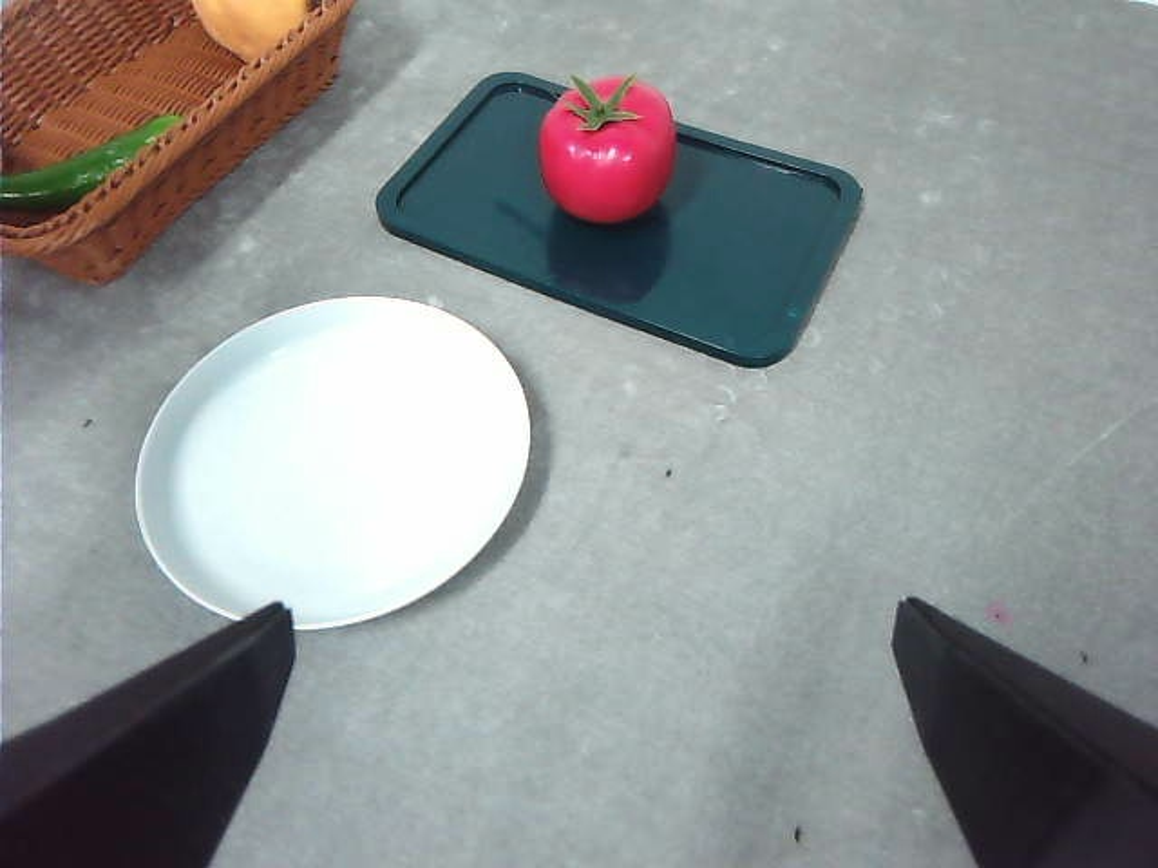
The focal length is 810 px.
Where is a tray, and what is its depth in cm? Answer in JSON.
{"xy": [760, 255], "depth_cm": 47.4}
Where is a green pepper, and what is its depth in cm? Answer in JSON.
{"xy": [84, 170], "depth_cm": 46.5}
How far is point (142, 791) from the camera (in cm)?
8.9
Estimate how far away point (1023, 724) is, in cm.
9.1
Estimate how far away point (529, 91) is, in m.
0.559
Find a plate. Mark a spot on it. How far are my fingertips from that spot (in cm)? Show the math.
Where the fingertips would meet: at (600, 627), depth: about 12.3 cm
Plate: at (333, 462), depth: about 40.2 cm
Ahead = object depth - fingertip depth = 40.2 - 12.3 = 27.9 cm
Right of the fingertips: about -12.9 cm
Down from the fingertips: about -1.5 cm
Straight-line distance = sqrt(ahead^2 + right^2 + down^2) = sqrt(27.9^2 + (-12.9)^2 + (-1.5)^2) = 30.8 cm
